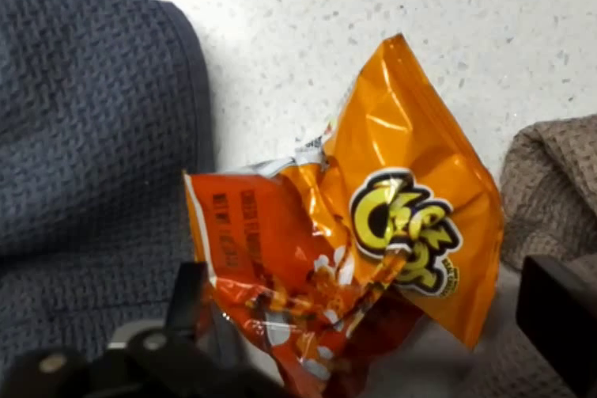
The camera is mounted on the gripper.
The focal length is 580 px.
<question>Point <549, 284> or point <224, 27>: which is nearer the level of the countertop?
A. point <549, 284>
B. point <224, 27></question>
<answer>B.</answer>
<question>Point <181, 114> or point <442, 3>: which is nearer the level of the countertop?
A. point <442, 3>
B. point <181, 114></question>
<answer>A.</answer>
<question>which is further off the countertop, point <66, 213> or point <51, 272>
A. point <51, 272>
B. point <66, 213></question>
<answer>B.</answer>
